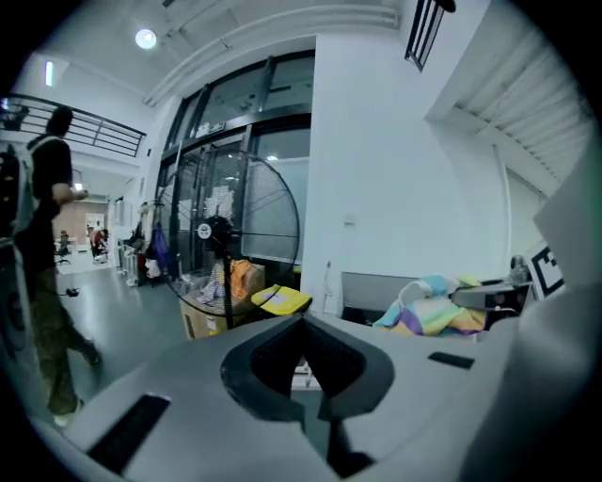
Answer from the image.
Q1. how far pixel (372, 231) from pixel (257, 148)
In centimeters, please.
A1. roughly 187 cm

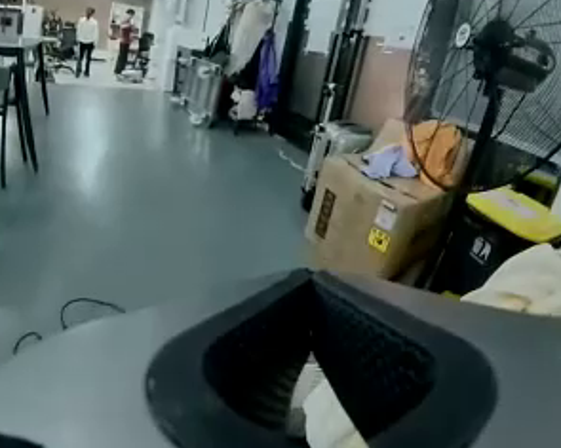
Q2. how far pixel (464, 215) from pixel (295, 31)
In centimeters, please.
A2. roughly 248 cm

